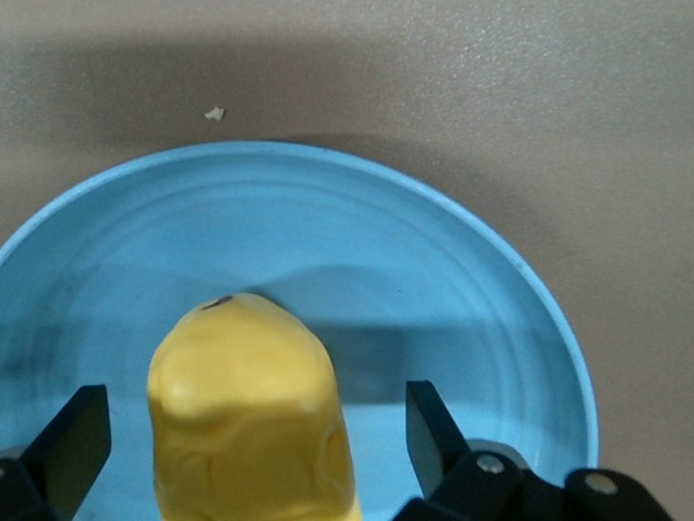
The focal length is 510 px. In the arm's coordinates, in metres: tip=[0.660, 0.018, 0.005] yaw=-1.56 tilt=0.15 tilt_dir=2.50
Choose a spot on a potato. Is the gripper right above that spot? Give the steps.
Potato: at (251, 418)
Where the gripper would land: (258, 393)
Error right in the image ≈ 0.003 m
Error up in the image ≈ 0.013 m (measured parallel to the ground, though from here the point appears below the landing spot)
Image right, in the arm's axes = (cos(yaw), sin(yaw)) = (cos(-1.56), sin(-1.56)) = (0.011, -1.000)
Image up, in the arm's axes = (-sin(yaw), cos(yaw)) = (1.000, 0.011)
Move = error right × image right + error up × image up = 0.003 × (0.011, -1.000) + 0.013 × (1.000, 0.011) = (0.013, -0.003) m
Target = tip + move = (0.660, 0.018) + (0.013, -0.003) = (0.673, 0.015) m
Length of the move = √(0.013² + (-0.003)²) = 0.013 m
Lined up (within 0.02 m)? 0.013 < 0.02, so yes
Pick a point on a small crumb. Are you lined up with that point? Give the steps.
Small crumb: at (213, 114)
Where the gripper would land: (258, 393)
Error right in the image ≈ -0.012 m
Error up in the image ≈ 0.089 m
Image right, in the arm's axes = (cos(yaw), sin(yaw)) = (cos(-1.56), sin(-1.56)) = (0.011, -1.000)
Image up, in the arm's axes = (-sin(yaw), cos(yaw)) = (1.000, 0.011)
Move = error right × image right + error up × image up = -0.012 × (0.011, -1.000) + 0.089 × (1.000, 0.011) = (0.089, 0.013) m
Target = tip + move = (0.660, 0.018) + (0.089, 0.013) = (0.749, 0.031) m
Length of the move = √(0.089² + 0.013²) = 0.090 m
Lined up (within 0.02 m)? 0.090 ≥ 0.02, so no
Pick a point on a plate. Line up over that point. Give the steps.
Plate: at (458, 287)
Where the gripper would land: (258, 393)
Error right in the image ≈ 0.063 m
Error up in the image ≈ 0.035 m
Image right, in the arm's axes = (cos(yaw), sin(yaw)) = (cos(-1.56), sin(-1.56)) = (0.011, -1.000)
Image up, in the arm's axes = (-sin(yaw), cos(yaw)) = (1.000, 0.011)
Move = error right × image right + error up × image up = 0.063 × (0.011, -1.000) + 0.035 × (1.000, 0.011) = (0.036, -0.063) m
Target = tip + move = (0.660, 0.018) + (0.036, -0.063) = (0.696, -0.045) m
Length of the move = √(0.036² + (-0.063)²) = 0.073 m
Already lined up (within 0.02 m)? 0.073 ≥ 0.02, so no
